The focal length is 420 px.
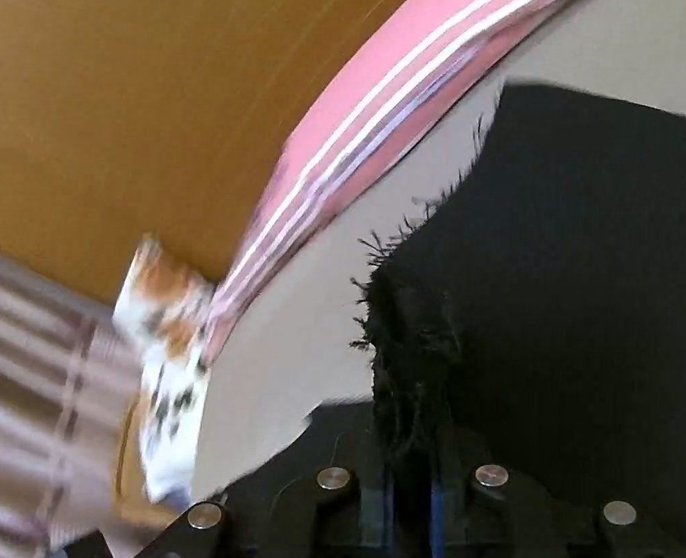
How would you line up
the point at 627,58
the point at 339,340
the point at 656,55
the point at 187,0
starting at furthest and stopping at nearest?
the point at 187,0, the point at 339,340, the point at 627,58, the point at 656,55

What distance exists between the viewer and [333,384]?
0.396 metres

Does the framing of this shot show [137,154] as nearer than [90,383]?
Yes

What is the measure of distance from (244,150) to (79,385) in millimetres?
937

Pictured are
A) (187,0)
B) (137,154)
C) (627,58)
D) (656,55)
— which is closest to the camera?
(656,55)

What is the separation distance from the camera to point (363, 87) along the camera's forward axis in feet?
1.343

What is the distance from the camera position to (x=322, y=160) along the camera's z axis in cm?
47.0

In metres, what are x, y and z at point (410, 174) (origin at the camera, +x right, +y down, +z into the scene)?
(0.069, -0.109, 0.422)

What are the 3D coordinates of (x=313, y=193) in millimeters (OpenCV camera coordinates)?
(-38, -103, 503)

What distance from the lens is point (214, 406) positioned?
2.443ft

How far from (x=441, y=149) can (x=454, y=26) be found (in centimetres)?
12.5

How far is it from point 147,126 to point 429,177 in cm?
54.5

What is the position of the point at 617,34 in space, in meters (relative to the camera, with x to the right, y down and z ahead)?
(0.205, -0.197, 0.234)

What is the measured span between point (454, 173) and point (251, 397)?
42.1cm

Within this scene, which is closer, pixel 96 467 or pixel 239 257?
pixel 239 257

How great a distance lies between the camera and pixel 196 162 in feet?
2.382

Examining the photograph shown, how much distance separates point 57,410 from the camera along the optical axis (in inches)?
39.93

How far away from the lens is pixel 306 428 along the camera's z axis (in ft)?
1.290

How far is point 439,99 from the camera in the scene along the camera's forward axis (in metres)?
0.378

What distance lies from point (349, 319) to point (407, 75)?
0.818ft

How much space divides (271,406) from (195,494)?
37.1cm

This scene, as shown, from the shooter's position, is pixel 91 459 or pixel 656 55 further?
pixel 91 459

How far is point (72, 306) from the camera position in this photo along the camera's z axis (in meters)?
1.158
